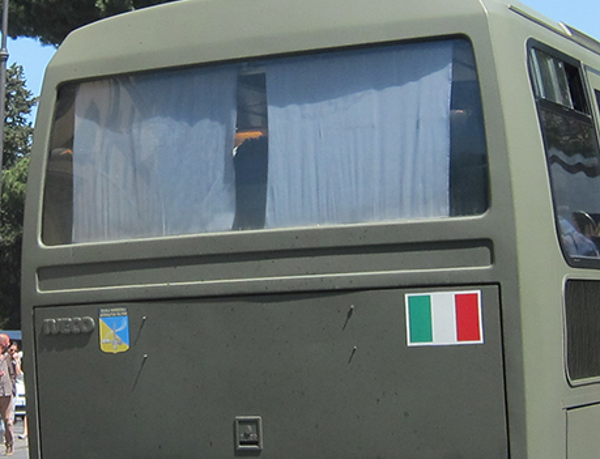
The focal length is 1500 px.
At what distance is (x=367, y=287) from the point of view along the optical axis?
6.14m

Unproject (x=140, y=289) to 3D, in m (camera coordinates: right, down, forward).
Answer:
(-0.70, 0.26, 6.61)

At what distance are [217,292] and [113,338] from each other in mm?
578

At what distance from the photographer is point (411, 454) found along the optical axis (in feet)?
19.8

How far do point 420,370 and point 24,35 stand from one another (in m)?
31.5

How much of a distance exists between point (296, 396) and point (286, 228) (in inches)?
28.0

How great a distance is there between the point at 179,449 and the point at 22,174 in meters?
39.6

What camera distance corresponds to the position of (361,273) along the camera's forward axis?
6153mm

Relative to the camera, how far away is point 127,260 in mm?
6684

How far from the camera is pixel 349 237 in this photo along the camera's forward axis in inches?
244

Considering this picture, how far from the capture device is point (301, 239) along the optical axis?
247 inches

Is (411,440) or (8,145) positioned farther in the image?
(8,145)

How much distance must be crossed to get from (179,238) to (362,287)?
90 cm

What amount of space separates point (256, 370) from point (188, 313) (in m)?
0.41

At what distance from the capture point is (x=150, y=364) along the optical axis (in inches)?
258

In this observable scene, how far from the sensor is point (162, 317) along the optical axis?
21.5 feet

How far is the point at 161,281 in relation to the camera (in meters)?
6.56

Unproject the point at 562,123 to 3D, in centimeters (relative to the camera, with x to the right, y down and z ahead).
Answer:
(117, -47, 664)

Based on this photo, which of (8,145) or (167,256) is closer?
(167,256)

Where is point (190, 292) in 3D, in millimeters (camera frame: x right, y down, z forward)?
(-472, 270, 6473)
